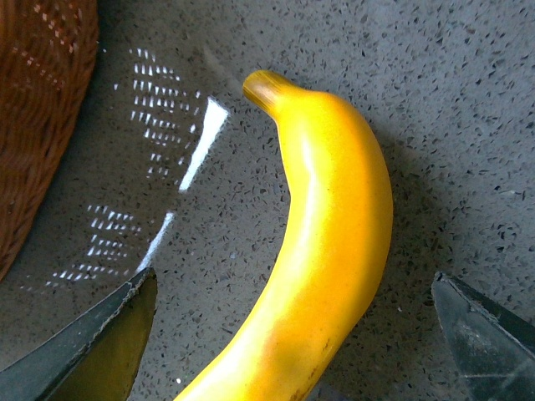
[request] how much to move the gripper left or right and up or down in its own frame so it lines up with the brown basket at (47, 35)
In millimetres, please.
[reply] Move 113 millimetres to the left and 61 millimetres up.
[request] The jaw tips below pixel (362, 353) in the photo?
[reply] Nope.
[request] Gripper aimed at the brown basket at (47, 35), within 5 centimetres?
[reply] nope
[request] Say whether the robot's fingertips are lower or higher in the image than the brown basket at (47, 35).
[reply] The robot's fingertips are lower in the image.
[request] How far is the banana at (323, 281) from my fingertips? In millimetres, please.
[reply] Roughly 9 millimetres.
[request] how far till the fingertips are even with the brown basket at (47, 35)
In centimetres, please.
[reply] 10.1 centimetres or so.
